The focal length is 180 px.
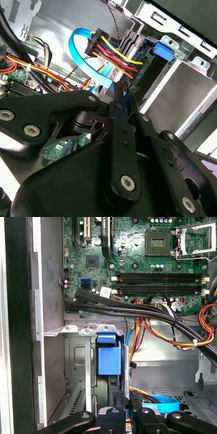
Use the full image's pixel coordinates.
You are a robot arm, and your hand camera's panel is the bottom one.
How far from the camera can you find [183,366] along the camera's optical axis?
32.6cm

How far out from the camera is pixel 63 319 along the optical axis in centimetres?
31.5

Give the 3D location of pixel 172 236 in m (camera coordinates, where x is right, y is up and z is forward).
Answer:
(0.107, 0.149, 0.295)

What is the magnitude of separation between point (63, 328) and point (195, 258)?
24.6 centimetres

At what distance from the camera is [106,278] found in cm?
30.2

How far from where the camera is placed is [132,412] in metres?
0.118

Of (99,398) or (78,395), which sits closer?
(99,398)

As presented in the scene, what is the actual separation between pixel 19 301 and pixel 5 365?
9.22 inches

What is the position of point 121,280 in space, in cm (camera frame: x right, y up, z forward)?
(2.2, 7.4, 29.5)

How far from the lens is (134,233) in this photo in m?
0.298

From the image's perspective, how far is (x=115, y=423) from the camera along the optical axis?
0.310ft

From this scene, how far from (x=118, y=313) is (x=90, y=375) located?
9.6 centimetres

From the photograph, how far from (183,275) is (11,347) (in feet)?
0.895

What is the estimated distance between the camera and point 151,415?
0.103 metres

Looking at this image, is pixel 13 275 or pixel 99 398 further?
pixel 99 398

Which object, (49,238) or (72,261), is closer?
(49,238)

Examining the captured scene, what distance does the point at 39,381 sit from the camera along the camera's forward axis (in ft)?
0.529
